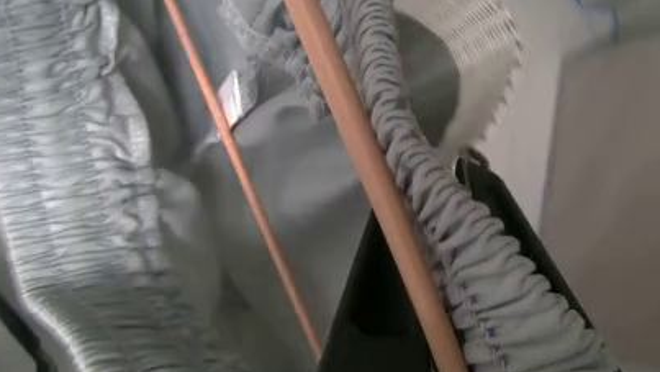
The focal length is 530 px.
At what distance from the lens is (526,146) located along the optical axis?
1399mm

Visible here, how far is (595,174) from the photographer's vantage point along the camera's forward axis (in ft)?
4.25

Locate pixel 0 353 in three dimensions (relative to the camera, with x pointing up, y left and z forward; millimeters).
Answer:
(-220, 428, 746)

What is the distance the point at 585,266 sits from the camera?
48.98 inches

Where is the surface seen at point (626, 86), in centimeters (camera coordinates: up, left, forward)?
(26.0, -76.7, 128.5)

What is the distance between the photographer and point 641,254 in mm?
1115

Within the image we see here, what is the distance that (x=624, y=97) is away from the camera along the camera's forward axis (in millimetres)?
1279

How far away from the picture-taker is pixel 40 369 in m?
0.75

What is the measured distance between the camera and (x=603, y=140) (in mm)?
1300

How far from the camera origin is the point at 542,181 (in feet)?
4.64

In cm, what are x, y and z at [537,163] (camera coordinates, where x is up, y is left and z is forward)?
(6.4, -57.6, 140.9)

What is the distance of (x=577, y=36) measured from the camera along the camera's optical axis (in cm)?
151.8

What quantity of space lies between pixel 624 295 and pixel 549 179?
0.41 m
